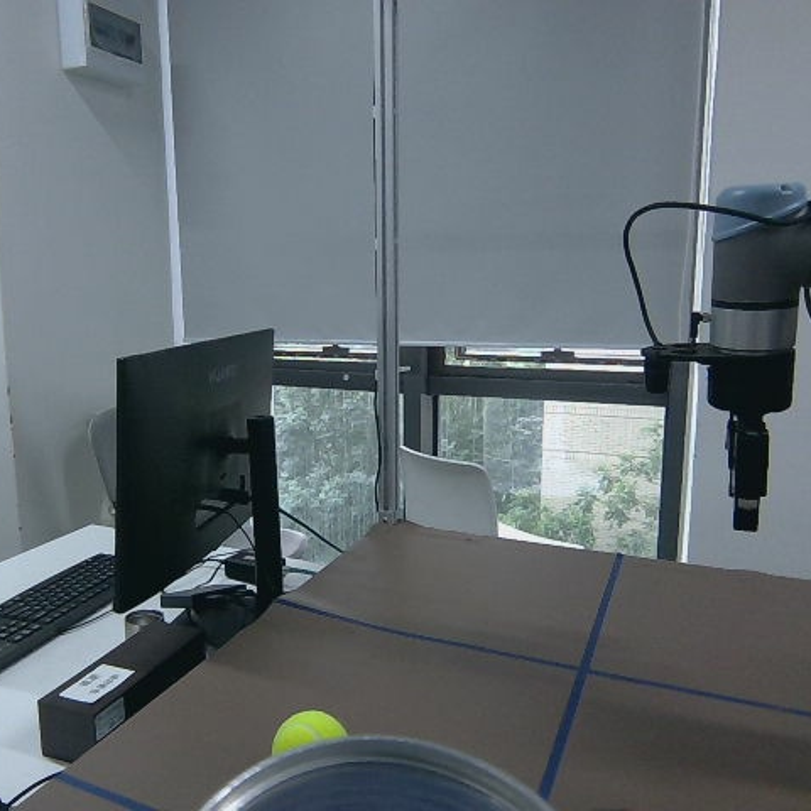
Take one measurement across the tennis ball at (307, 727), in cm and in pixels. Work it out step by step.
Physical size ≈ 5.7 cm
Opposite edges: (273, 737), (337, 720)
Size in pixels = √((337 - 273)² + (737 - 720)²) = 66 px
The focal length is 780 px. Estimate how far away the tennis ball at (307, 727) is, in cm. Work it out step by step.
Distance = focal length · physical size / size in pixels = 780 · 5.7 / 66 = 67.4 cm
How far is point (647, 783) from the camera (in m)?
0.690
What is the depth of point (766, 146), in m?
1.968
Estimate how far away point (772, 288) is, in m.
0.708
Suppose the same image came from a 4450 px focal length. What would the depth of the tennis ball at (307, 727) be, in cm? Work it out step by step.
Distance = focal length · physical size / size in pixels = 4450 · 5.7 / 66 = 384.3 cm
